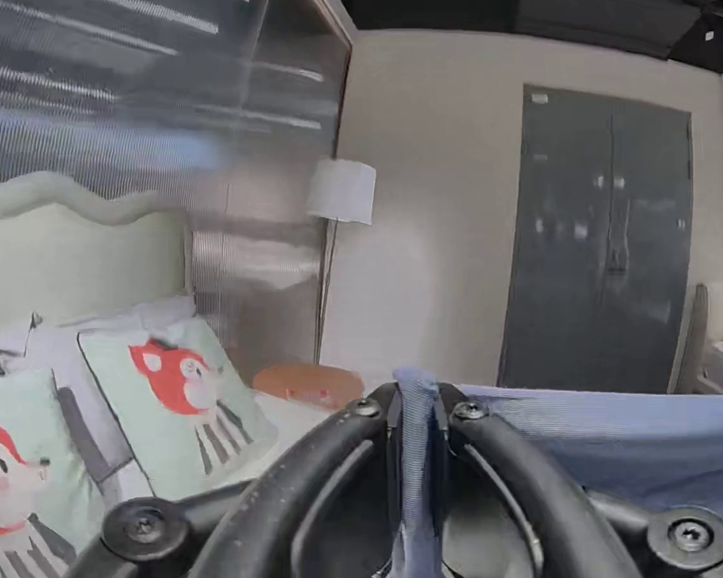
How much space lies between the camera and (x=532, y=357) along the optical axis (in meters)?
2.449

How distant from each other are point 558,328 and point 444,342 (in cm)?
84.2

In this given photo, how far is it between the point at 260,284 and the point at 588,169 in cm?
232.8

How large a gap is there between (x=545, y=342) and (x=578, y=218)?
0.937 m

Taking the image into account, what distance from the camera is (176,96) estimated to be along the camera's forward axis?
1.129 metres

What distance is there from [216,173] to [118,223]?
23.68 inches

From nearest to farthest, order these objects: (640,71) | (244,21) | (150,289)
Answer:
(150,289) < (244,21) < (640,71)

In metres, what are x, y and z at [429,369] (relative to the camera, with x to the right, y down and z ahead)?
(0.488, 0.605, 2.626)

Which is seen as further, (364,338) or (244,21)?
(364,338)

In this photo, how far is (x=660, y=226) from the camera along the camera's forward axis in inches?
79.46

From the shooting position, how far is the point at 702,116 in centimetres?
174.2

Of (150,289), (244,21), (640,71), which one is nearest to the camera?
(150,289)

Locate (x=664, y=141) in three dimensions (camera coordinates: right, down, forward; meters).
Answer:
(2.260, -1.058, 1.905)

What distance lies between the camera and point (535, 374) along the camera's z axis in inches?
96.88

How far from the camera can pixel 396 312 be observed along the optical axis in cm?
263.9

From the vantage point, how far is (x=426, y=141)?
8.048ft

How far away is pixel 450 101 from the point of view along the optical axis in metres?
2.365

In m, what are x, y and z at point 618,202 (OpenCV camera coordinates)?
(1.841, -0.585, 2.102)

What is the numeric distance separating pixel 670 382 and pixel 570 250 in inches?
56.59

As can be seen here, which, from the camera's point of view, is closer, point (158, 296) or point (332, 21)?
point (158, 296)

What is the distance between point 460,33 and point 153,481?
3.121 m

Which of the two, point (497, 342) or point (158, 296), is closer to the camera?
point (158, 296)

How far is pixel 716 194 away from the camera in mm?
1803
